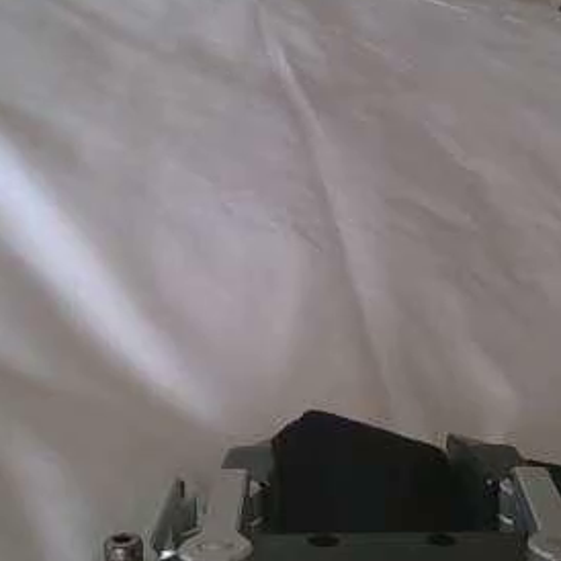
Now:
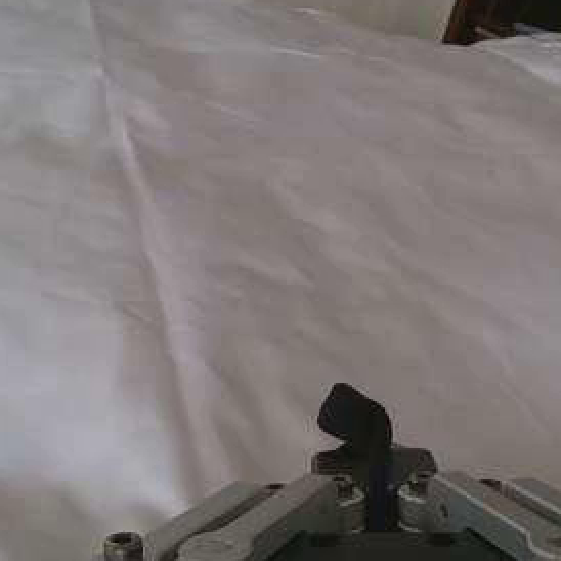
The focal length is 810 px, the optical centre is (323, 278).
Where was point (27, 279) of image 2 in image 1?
[204, 188]
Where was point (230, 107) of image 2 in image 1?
[378, 47]
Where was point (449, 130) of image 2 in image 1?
out of view
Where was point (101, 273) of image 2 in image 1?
[277, 192]
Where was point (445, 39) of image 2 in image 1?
out of view
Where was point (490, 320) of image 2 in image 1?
out of view
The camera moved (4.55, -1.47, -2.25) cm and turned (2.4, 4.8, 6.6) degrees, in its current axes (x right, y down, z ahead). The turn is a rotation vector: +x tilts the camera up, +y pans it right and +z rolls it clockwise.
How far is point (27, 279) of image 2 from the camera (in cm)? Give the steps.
In image 1: (204, 188)
Lens distortion: small
Without the rotation = (204, 188) rotated by (-2.4, -4.8, -6.6) degrees = (127, 239)
Parallax in x = 127 - 27 = 100 px
Pixels from centre = 127 - 323 = -196 px
Depth = (focal length * move right - pixels from centre * move ahead) / parallax = (810 * 4.55 - (-196) * (-2.25)) / 100 = (3685.5 - 441) / 100 = 3244.5 / 100 = 32.4 cm
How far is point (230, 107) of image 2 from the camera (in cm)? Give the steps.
In image 1: (378, 47)
Lens distortion: small
Without the rotation = (378, 47) rotated by (-2.4, -4.8, -6.6) degrees = (285, 83)
Parallax in x = 285 - 230 = 55 px
Pixels from centre = 285 - 323 = -38 px
Depth = (focal length * move right - pixels from centre * move ahead) / parallax = (810 * 4.55 - (-38) * (-2.25)) / 55 = (3685.5 - 85.5) / 55 = 3600 / 55 = 65.5 cm
